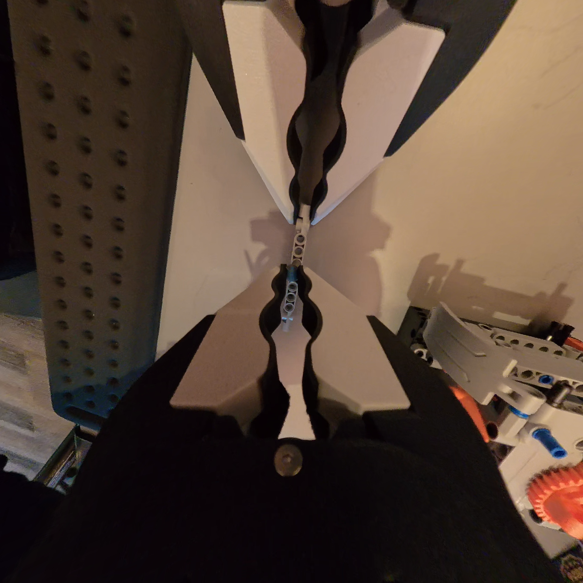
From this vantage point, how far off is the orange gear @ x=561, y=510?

9.1 centimetres

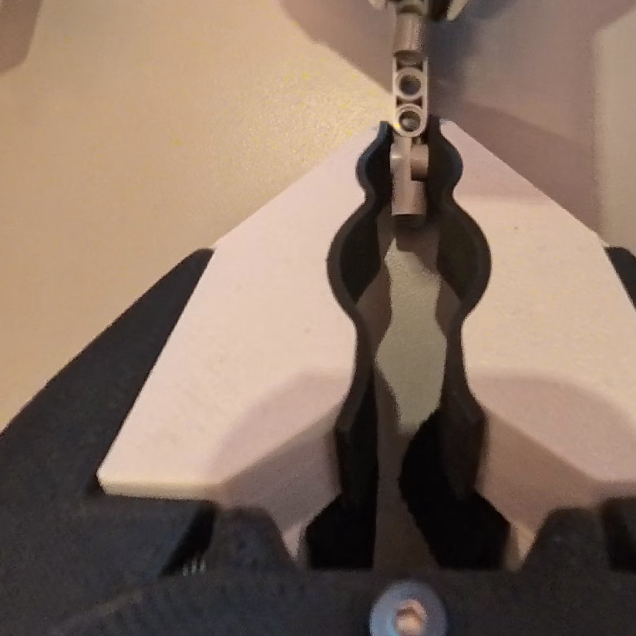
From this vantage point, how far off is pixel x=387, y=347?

15.1 centimetres

